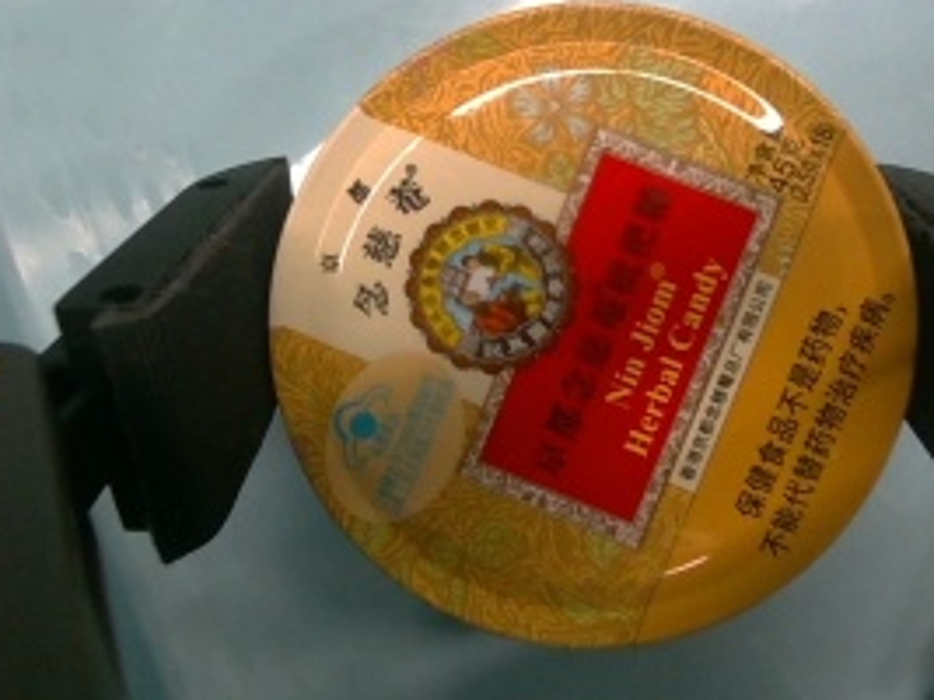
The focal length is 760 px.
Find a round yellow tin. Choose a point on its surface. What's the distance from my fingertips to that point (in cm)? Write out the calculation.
Where the fingertips would meet: at (557, 247), depth: about 10.8 cm
Round yellow tin: at (592, 292), depth: about 7.5 cm
Forward = object depth - fingertip depth = 7.5 - 10.8 = -3.3 cm
Right of the fingertips: about 0.2 cm
Down from the fingertips: about 0.6 cm
Distance = sqrt(forward^2 + right^2 + down^2) = sqrt((-3.3)^2 + 0.2^2 + 0.6^2) = 3.4 cm
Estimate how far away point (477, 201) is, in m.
0.075
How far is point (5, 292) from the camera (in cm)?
10.5
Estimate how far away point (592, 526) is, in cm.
7.5
